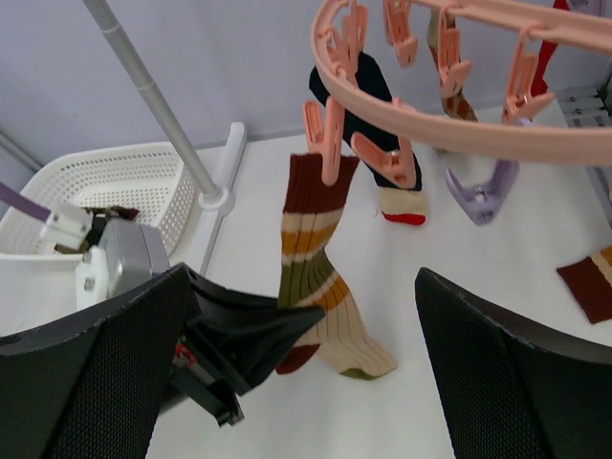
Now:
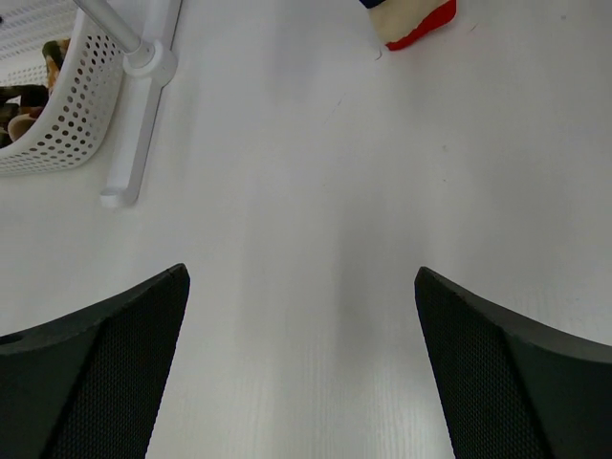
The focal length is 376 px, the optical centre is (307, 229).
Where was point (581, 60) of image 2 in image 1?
[494, 233]
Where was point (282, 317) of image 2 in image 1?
[308, 385]
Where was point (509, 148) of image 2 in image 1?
[456, 281]
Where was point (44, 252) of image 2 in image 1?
hidden
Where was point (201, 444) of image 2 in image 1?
out of view
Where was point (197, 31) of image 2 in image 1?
[250, 181]
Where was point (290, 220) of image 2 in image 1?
hidden
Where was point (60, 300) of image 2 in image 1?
hidden
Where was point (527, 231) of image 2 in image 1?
hidden
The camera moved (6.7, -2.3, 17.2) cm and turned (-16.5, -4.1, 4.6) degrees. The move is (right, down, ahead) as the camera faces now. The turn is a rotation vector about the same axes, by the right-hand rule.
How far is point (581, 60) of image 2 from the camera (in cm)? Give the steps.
In image 1: (494, 233)
Lens distortion: small
Without the rotation = (494, 233) rotated by (16.5, 4.1, -4.6) degrees = (534, 102)
Parallax in x = 534 - 581 = -47 px
Pixels from centre = 534 - 307 = 227 px
Depth = (focal length * move right - pixels from centre * move ahead) / parallax = (376 * 6.7 - 227 * 17.2) / (-47) = (2519.2 - 3904.4) / (-47) = -1385.2 / (-47) = 29.5 cm
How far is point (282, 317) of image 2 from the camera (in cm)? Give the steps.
In image 1: (308, 385)
Lens distortion: small
Without the rotation = (308, 385) rotated by (16.5, 4.1, -4.6) degrees = (342, 268)
Parallax in x = 342 - 282 = 60 px
Pixels from centre = 342 - 307 = 35 px
Depth = (focal length * move right - pixels from centre * move ahead) / parallax = (376 * 6.7 - 35 * 17.2) / 60 = (2519.2 - 602) / 60 = 1917.2 / 60 = 32.0 cm
